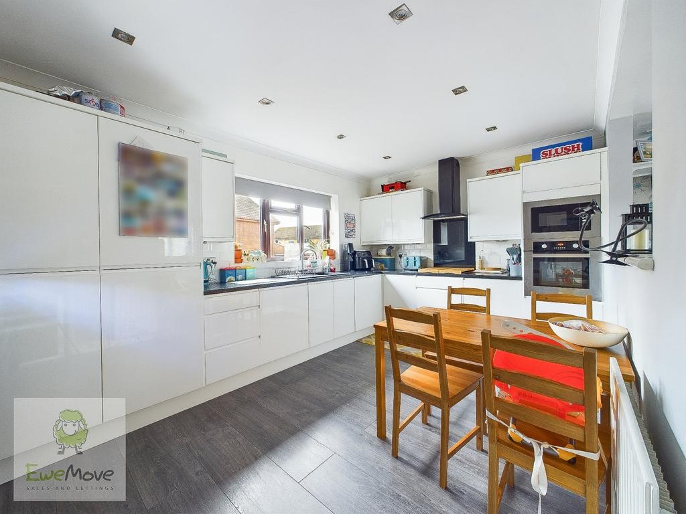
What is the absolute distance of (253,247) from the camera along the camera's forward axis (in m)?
3.66

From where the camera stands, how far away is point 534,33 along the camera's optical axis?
1720 mm

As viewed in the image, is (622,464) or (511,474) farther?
(511,474)

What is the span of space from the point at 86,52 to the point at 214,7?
0.99 meters

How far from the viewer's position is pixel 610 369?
1156 mm

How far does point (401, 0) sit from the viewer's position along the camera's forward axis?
148 cm

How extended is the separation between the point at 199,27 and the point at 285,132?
146 centimetres

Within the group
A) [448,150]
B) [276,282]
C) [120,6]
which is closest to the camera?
[120,6]

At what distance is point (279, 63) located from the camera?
77.2 inches

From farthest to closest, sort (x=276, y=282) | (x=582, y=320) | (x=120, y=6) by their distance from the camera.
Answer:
(x=276, y=282) > (x=582, y=320) > (x=120, y=6)

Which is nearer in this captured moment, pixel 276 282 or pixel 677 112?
pixel 677 112

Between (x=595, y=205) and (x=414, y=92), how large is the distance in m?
1.52

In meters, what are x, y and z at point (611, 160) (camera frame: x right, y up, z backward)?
(2.27, 0.82, -2.46)

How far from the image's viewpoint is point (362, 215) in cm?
499

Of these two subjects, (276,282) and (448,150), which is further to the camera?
(448,150)

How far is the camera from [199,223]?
239cm

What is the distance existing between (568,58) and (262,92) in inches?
86.0

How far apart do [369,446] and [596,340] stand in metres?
1.39

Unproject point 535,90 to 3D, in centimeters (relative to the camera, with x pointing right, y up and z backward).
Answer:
(156, 136, -236)

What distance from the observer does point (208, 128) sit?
2965 millimetres

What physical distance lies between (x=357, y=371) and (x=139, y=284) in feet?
6.91

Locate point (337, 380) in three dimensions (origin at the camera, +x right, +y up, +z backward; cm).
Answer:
(-5, -120, -282)

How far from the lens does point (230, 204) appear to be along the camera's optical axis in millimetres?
2865
